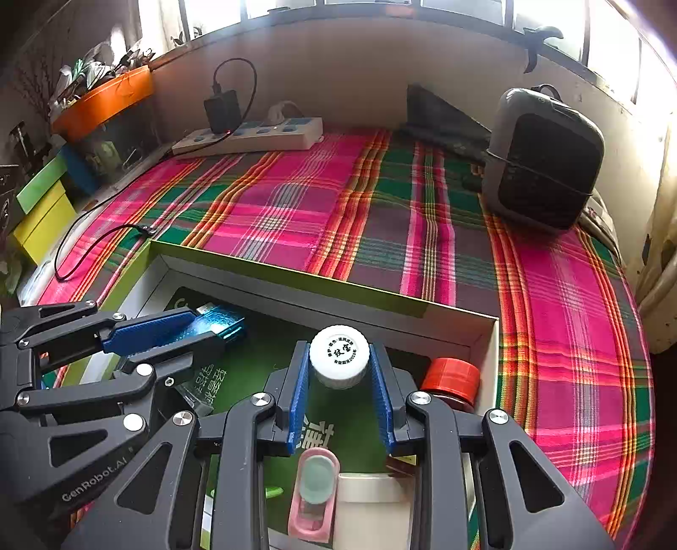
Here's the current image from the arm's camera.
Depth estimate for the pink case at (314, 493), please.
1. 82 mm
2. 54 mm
1.
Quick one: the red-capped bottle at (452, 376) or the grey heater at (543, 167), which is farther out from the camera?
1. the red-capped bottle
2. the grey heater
2.
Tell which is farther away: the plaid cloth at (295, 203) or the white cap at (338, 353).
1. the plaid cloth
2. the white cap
1.
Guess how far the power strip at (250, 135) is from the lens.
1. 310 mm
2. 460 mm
1.
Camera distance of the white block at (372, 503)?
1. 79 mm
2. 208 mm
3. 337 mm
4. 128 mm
1.
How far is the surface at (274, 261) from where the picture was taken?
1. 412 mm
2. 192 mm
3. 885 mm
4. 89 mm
2.
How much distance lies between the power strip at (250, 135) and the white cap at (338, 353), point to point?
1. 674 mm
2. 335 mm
2.
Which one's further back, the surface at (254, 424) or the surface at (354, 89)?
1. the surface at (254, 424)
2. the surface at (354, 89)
2.
